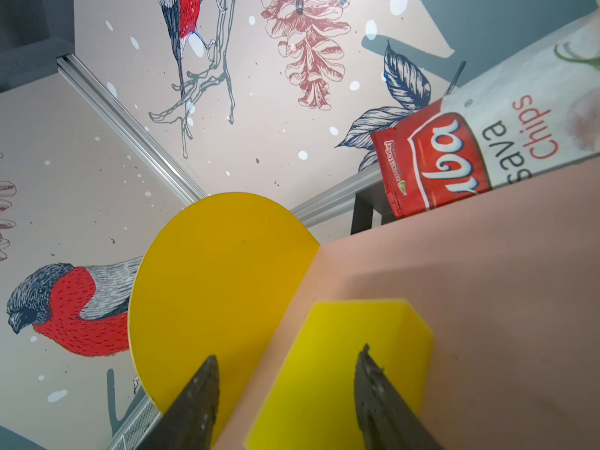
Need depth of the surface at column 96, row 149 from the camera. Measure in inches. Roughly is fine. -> 21 inches
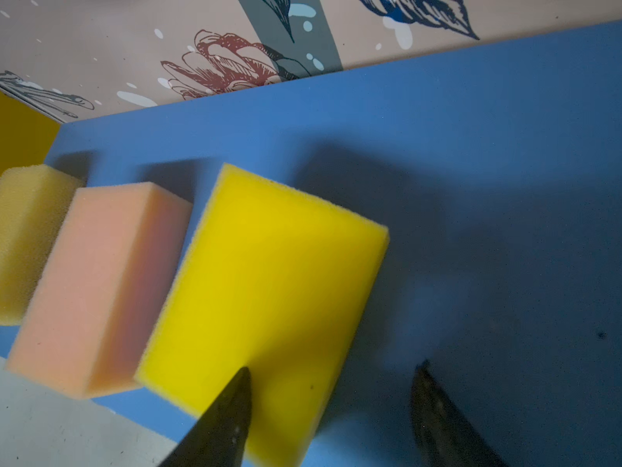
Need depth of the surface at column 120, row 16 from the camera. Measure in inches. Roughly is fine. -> 13 inches
